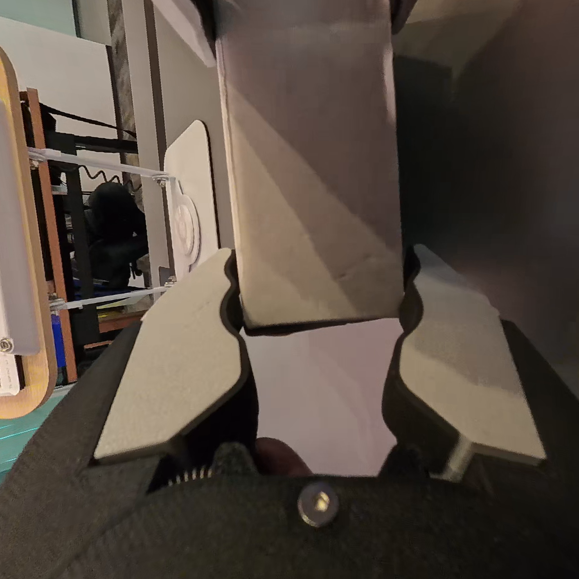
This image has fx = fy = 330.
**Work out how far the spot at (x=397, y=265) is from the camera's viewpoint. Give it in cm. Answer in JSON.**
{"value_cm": 9.9}

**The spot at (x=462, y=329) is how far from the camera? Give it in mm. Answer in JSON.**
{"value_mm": 82}

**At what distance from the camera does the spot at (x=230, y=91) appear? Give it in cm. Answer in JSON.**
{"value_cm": 9.5}

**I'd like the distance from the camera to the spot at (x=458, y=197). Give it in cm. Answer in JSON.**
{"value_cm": 13.4}

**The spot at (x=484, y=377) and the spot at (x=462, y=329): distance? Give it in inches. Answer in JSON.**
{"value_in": 0.6}

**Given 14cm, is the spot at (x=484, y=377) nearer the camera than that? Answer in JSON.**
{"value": true}

